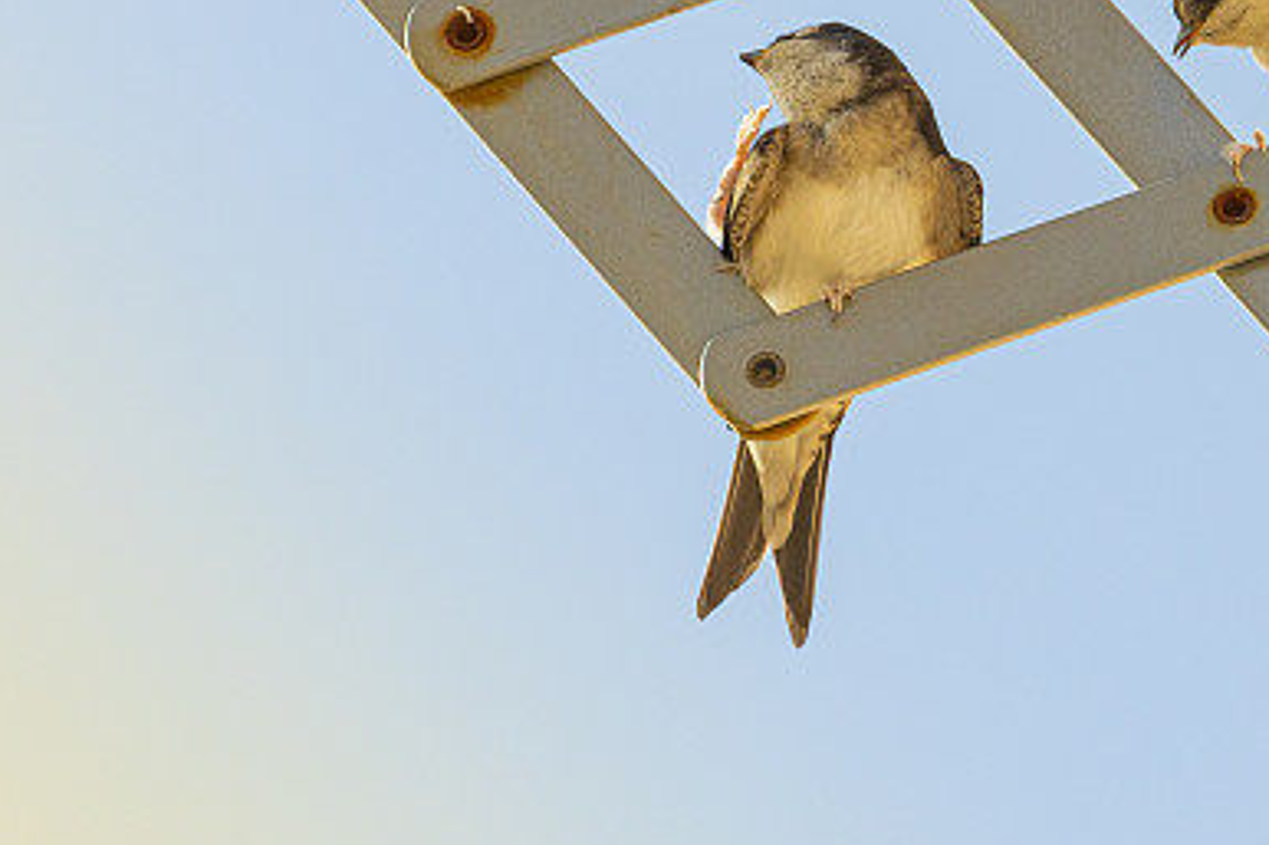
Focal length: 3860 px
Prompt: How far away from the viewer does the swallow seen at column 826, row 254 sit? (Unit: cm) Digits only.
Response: 88

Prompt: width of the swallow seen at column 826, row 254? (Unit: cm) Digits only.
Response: 6

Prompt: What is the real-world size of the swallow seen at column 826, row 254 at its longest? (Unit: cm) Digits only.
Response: 14

